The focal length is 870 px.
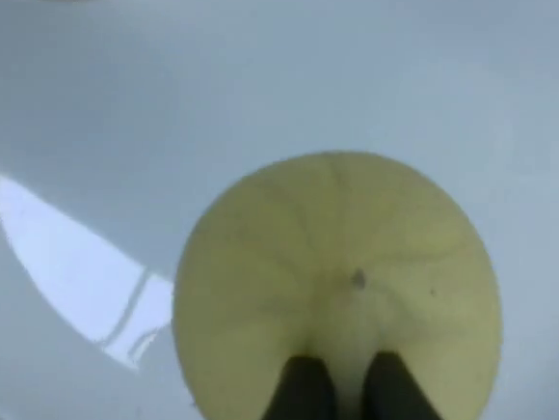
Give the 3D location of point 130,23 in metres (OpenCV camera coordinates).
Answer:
(-0.041, -0.051, 0.239)

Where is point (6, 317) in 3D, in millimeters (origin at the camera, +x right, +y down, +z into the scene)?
(-84, 33, 271)

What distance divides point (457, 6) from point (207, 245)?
0.354ft

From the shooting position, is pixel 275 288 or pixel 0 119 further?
pixel 0 119

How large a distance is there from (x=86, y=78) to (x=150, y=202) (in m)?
0.039

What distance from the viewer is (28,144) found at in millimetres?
256

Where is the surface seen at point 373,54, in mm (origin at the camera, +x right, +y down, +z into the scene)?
(24, -40, 223)

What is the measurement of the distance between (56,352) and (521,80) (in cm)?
15.8

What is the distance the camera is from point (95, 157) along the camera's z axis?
0.824 ft

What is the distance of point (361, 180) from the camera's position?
138 millimetres

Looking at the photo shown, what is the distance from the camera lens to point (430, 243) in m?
0.136

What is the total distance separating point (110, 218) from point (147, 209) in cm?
1.2

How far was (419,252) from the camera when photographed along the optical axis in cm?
13.4

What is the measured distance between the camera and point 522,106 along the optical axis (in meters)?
0.215

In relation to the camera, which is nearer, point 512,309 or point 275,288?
point 275,288

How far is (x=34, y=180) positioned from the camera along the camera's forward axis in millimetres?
258

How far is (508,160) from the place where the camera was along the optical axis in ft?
0.719

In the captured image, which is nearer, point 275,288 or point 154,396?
point 275,288

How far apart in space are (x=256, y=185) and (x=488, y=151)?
9.8cm

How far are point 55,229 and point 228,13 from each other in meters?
0.084

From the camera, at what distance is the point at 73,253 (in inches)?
10.24
